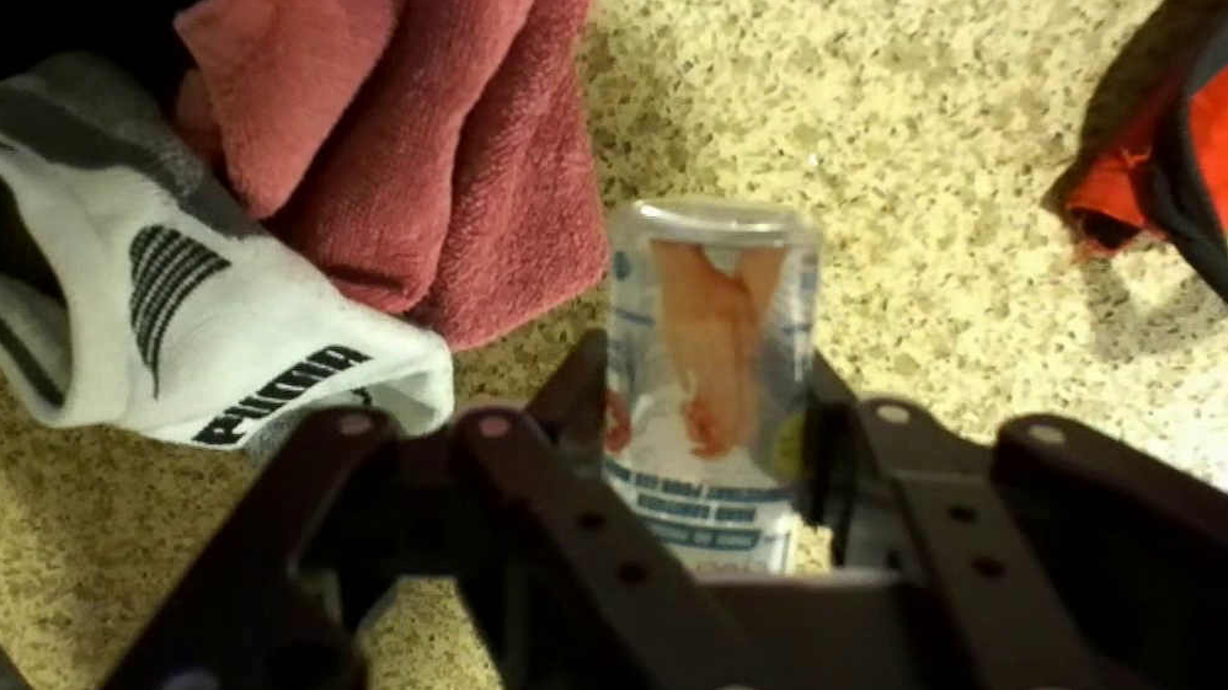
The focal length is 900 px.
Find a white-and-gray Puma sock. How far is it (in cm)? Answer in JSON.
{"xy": [223, 332], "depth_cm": 21.1}
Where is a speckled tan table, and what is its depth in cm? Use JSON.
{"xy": [790, 51], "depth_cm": 25.7}
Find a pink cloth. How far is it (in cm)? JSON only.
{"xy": [432, 111], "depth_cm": 21.9}
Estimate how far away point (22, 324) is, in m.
0.197
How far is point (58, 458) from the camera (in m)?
0.317
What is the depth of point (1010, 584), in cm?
8.6
